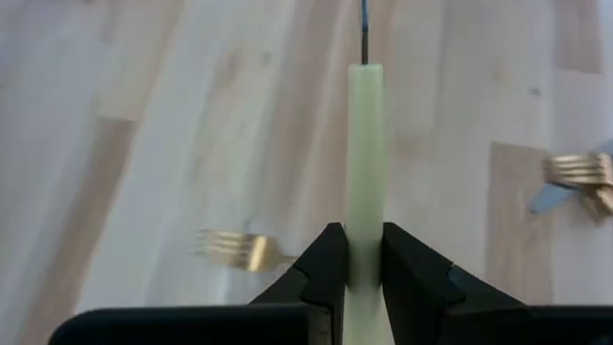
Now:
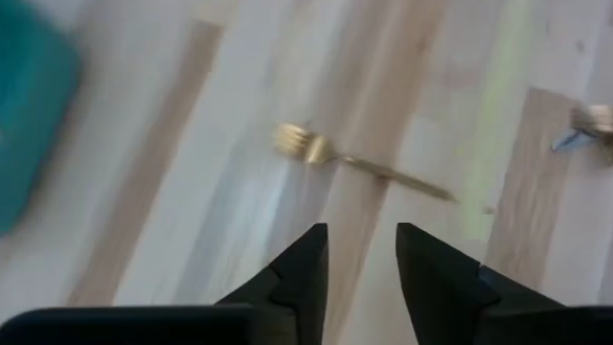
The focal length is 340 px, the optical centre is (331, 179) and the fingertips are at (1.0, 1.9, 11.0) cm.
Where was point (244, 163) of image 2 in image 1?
[172, 278]
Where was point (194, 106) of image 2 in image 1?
[105, 218]
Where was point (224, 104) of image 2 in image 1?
[142, 211]
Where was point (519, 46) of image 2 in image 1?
[471, 101]
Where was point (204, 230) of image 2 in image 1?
out of view
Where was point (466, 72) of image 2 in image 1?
[416, 139]
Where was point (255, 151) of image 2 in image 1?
[184, 263]
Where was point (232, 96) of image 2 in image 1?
[151, 201]
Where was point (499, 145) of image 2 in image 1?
[471, 216]
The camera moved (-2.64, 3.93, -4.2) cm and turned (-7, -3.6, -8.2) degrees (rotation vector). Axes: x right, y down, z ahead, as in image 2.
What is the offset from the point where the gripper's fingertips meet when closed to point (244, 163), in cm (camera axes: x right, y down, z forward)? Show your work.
Match in image 1: (172, 278)
Lens distortion: small
Corrected for the turn = (172, 278) rotated by (7, 3.6, 8.2) degrees = (192, 212)
Disparity in x = 192 - 244 = -52 px
Pixels from centre = 192 - 331 = -139 px
Depth = (focal length * move right - pixels from centre * move ahead) / disparity = (340 * (-2.64) - (-139) * (-4.2)) / (-52) = (-897.6 - 583.8) / (-52) = -1481.4 / (-52) = 28.5 cm
Right of the camera = (x - centre x) * depth / focal length = (244 - 331) * 28.5 / 340 = -7.3 cm
Down from the camera = (y - centre y) * depth / focal length = (163 - 179) * 28.5 / 340 = -1.3 cm
From the fingertips = (right, down, depth) - fingertips = (-7.3, -1.3, 28.5) - (1.0, 1.9, 11.0) = (-8.3, -3.2, 17.5) cm
Would closing now pinch that exact spot? no
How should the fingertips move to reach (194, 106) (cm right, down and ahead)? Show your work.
Match in image 1: (105, 218)
Lens distortion: small
Corrected for the turn = (105, 218) rotated by (7, 3.6, 8.2) degrees = (135, 146)
Disparity in x = 135 - 194 = -59 px
Pixels from centre = 135 - 331 = -196 px
Depth = (focal length * move right - pixels from centre * move ahead) / disparity = (340 * (-2.64) - (-196) * (-4.2)) / (-59) = (-897.6 - 823.2) / (-59) = -1720.8 / (-59) = 29.2 cm
Right of the camera ~ -11.9 cm
Down from the camera ~ -6.4 cm
From the fingertips = (right, down, depth) - fingertips = (-11.9, -6.4, 29.2) - (1.0, 1.9, 11.0) = (-12.9, -8.3, 18.2) cm
Would closing now pinch that exact spot? no
